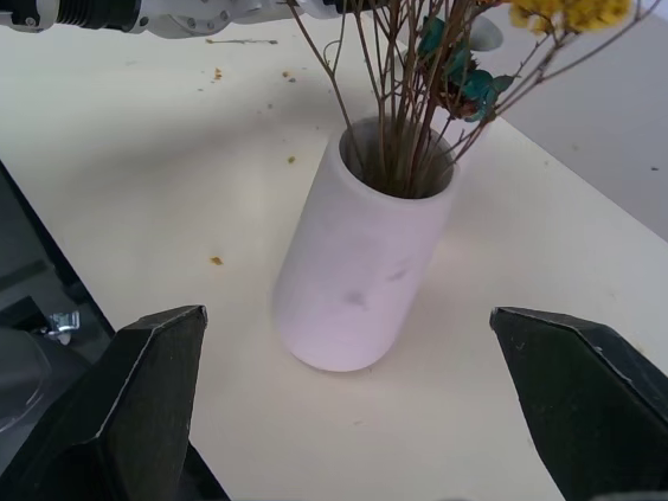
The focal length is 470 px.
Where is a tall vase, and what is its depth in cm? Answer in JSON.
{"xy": [361, 245], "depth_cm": 20.1}
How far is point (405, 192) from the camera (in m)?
0.21
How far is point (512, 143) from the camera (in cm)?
44.7
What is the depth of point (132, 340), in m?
0.07
